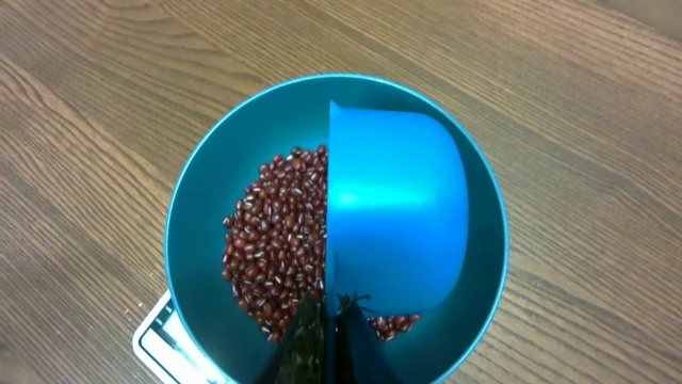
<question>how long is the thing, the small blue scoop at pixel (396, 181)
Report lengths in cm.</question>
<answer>Approximately 7.3 cm</answer>
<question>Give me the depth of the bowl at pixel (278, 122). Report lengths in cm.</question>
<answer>Approximately 20.9 cm</answer>
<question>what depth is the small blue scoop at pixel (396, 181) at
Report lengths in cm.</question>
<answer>Approximately 10.7 cm</answer>
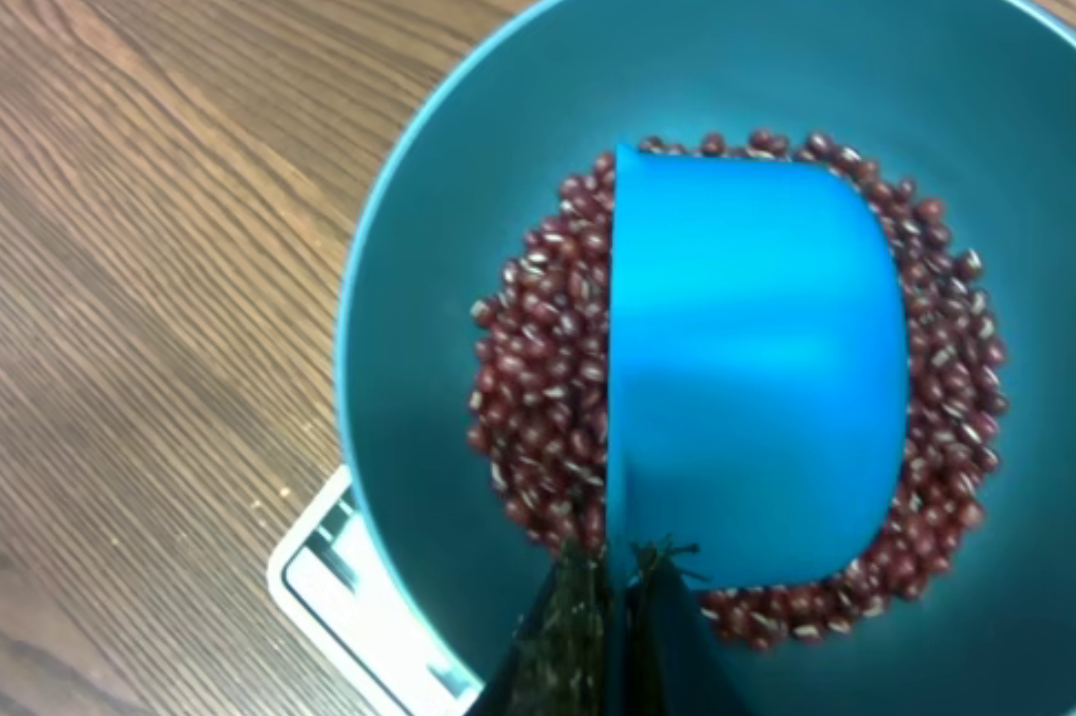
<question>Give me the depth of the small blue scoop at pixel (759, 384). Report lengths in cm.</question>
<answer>Approximately 10.5 cm</answer>
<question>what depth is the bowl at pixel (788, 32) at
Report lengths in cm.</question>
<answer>Approximately 16.9 cm</answer>
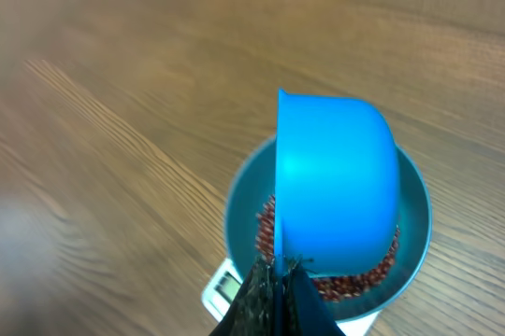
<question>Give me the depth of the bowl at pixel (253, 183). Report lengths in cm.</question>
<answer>Approximately 29.5 cm</answer>
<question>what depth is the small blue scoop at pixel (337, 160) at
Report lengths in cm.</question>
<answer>Approximately 10.7 cm</answer>
